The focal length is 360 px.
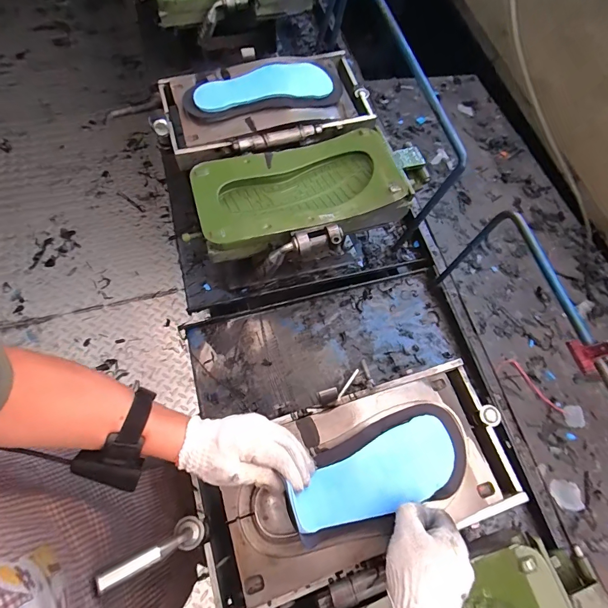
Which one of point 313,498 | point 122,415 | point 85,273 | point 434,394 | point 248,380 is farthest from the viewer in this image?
point 85,273

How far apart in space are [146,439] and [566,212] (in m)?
1.091

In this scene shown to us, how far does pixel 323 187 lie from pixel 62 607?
0.603m

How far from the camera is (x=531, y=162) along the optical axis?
40.09 inches

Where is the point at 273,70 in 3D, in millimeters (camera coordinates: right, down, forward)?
(-55, -417, 647)

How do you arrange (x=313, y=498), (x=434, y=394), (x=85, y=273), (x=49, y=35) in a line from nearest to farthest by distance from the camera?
(x=313, y=498)
(x=434, y=394)
(x=85, y=273)
(x=49, y=35)

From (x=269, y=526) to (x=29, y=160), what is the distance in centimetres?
179.2

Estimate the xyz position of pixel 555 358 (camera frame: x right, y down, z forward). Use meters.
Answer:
(0.527, 0.115, 0.760)

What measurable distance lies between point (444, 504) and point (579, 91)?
97.2 centimetres

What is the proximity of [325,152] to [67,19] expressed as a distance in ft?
6.349

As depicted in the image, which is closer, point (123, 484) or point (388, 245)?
point (123, 484)

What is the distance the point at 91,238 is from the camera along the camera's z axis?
57.14 inches

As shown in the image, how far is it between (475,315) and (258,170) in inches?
21.40

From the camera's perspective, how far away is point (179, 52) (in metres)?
1.061

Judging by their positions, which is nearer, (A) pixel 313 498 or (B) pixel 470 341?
(A) pixel 313 498

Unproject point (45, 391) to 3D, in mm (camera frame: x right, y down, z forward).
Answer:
(-244, 82, 342)

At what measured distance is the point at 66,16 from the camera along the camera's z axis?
1724 millimetres

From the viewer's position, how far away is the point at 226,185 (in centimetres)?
60.5

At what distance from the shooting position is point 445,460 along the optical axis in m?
0.441

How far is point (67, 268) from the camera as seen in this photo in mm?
1397

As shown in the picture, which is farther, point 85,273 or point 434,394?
point 85,273

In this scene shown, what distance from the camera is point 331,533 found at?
1.325 feet

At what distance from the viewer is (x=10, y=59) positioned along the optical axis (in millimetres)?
1671
